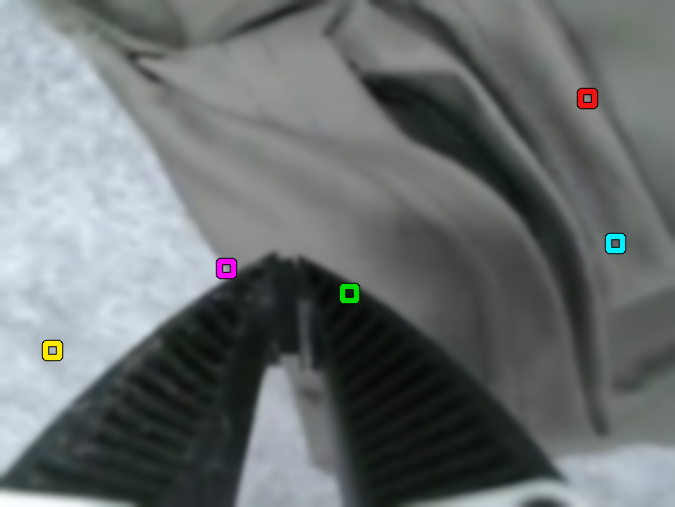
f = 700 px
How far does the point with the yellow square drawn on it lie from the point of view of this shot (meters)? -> Approx. 0.204 m.
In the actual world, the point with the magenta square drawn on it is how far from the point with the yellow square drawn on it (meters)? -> Approx. 0.067 m.
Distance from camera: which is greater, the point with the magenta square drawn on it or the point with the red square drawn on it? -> The point with the magenta square drawn on it.
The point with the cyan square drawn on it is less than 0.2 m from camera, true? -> Yes.
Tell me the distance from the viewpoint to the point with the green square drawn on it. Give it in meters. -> Approx. 0.124 m.
